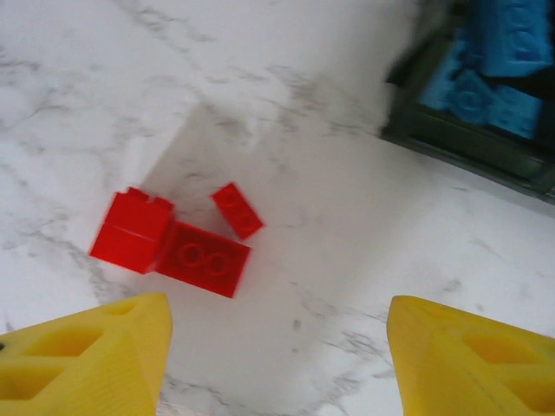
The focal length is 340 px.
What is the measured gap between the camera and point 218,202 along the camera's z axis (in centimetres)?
18.8

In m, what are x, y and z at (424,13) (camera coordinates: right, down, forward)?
(0.108, -0.141, 0.245)

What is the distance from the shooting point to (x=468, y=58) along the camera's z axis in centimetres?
23.2

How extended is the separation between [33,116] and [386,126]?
226 mm

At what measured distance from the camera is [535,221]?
0.842ft

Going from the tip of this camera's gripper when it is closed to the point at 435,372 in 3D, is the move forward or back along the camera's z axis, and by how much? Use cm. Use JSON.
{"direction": "back", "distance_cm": 2.7}

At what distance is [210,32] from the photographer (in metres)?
0.238

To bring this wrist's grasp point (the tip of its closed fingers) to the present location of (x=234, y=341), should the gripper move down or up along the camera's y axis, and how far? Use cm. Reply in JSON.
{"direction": "down", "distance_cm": 5.7}

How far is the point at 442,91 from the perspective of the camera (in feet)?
0.728

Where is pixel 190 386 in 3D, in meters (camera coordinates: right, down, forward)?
(-0.054, 0.113, 0.211)

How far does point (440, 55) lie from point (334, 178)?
0.317 ft

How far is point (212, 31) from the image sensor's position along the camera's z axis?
9.40 inches

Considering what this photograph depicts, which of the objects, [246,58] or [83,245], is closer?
[83,245]

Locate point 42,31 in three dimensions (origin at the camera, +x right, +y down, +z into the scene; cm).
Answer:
(-15.5, -11.6, 22.3)

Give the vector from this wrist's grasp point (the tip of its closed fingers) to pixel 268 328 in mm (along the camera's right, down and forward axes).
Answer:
(-6, 50, 126)

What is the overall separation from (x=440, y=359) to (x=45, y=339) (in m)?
0.079

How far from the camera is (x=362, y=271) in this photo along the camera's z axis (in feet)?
0.768

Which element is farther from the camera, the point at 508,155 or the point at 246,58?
the point at 246,58

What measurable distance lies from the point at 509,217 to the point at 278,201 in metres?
0.176

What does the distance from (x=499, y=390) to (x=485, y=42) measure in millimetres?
243

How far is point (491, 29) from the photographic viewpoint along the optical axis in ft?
0.719

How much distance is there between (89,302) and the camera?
209mm

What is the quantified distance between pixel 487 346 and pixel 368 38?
0.243 metres

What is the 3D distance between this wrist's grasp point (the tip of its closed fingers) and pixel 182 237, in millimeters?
120
